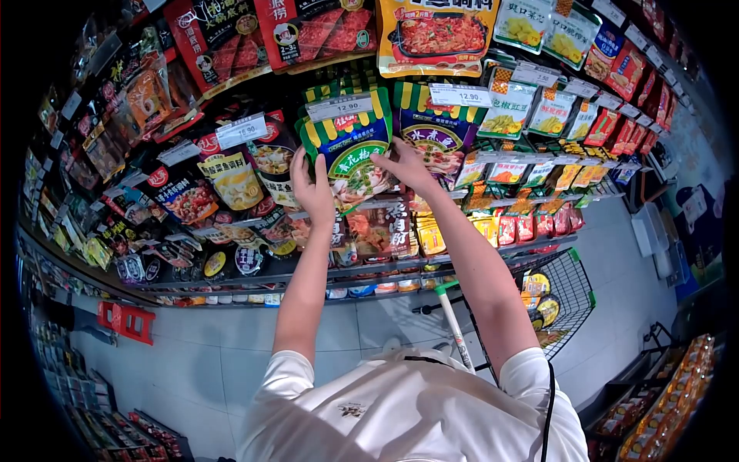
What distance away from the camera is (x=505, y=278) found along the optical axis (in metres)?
0.325

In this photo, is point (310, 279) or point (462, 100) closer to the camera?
point (462, 100)

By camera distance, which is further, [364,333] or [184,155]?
[364,333]

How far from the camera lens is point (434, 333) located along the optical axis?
1.653 meters

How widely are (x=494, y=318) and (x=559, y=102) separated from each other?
484 millimetres

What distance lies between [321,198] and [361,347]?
1.543 m

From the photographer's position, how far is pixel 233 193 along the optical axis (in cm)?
55.4

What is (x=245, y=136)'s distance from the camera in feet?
1.043

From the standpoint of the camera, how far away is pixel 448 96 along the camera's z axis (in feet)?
0.977

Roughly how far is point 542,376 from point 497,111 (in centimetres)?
46.3

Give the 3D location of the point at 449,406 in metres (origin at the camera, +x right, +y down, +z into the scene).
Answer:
(0.090, 0.218, 0.236)

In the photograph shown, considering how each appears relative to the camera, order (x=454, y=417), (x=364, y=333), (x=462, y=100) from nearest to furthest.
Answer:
(x=454, y=417) < (x=462, y=100) < (x=364, y=333)

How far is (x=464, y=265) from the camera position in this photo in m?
0.373

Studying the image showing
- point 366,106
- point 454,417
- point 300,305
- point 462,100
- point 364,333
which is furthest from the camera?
point 364,333

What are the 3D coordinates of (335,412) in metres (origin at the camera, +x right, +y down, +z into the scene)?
(-0.055, 0.223, 0.236)

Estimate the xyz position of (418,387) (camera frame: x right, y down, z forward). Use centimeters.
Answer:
(6.4, 24.4, 32.5)

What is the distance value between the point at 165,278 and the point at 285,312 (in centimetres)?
169.9

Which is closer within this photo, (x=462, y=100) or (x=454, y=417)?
(x=454, y=417)

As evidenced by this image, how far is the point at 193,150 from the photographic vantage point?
327 mm

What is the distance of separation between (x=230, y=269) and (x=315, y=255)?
0.991 metres

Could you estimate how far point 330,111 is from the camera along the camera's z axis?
328 mm

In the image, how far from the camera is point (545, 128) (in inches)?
16.70

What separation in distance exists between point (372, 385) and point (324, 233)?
0.935 ft
